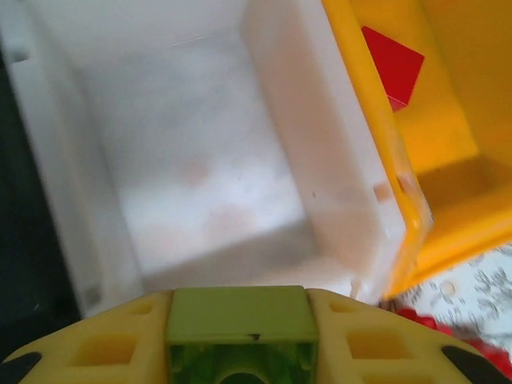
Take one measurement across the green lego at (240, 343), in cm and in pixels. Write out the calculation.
Physical size ≈ 2.9 cm
Edges: (166, 343), (317, 343)
Size in pixels = 317 - 166 = 151 px
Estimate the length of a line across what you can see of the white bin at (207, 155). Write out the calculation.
Physical size ≈ 11.8 cm
Edges: (42, 176), (349, 82)
Size in pixels = √((349 - 42)² + (176 - 82)²) = 321 px
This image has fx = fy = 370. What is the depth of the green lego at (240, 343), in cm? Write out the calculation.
Depth = focal length × physical size / size in pixels = 370 × 2.9 / 151 = 7.1 cm
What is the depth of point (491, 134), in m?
0.222
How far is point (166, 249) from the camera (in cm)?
20.3
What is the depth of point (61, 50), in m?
0.173
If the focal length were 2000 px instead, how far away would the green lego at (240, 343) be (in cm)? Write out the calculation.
Depth = focal length × physical size / size in pixels = 2000 × 2.9 / 151 = 38.4 cm
